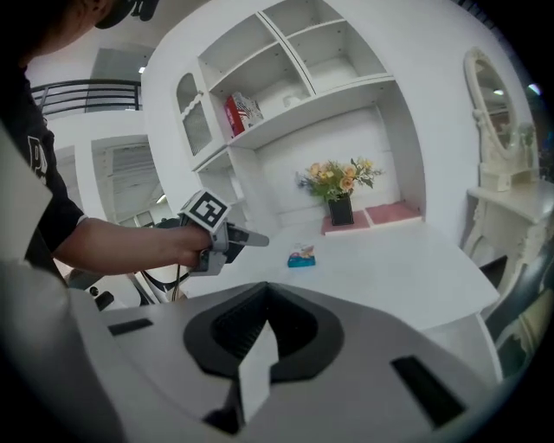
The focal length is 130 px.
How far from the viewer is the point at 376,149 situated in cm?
48.1

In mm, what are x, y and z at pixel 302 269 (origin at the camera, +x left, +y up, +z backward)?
(-95, -153, -394)

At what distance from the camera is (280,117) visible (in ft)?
1.373

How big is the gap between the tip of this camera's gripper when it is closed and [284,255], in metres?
0.413

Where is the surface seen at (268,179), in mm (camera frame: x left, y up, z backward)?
(23, 254, -777)

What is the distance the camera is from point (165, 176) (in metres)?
1.233

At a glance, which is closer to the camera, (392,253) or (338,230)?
(392,253)

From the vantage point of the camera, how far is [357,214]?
22.71 inches

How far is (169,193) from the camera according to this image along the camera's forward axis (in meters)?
1.315

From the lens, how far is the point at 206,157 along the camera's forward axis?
58.0 centimetres

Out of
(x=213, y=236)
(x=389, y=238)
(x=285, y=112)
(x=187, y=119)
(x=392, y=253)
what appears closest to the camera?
(x=213, y=236)

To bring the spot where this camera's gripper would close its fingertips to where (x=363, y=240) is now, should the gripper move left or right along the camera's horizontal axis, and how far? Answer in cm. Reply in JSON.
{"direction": "right", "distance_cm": 32.2}

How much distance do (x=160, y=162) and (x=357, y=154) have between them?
1892 mm

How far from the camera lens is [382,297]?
0.673ft

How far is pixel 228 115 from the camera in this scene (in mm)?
538

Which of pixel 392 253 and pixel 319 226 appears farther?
pixel 319 226

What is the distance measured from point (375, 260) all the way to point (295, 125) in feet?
2.069

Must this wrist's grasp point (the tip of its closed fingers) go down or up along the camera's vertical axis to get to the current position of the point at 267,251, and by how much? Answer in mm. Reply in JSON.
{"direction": "down", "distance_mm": 85}

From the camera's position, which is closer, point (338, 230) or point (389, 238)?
point (389, 238)

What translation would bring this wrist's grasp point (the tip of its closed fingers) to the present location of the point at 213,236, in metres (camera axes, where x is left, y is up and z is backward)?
(0.101, 0.025, -0.119)

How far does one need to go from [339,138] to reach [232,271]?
79.4 centimetres

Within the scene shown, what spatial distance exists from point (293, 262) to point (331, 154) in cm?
55.0

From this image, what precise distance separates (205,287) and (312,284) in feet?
1.326

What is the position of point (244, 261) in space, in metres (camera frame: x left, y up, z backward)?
(0.125, -0.182, -0.566)

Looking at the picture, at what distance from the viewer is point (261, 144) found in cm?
66.7

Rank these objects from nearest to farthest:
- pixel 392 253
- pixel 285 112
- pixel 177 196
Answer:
1. pixel 392 253
2. pixel 285 112
3. pixel 177 196

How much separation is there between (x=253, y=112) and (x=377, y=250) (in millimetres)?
803
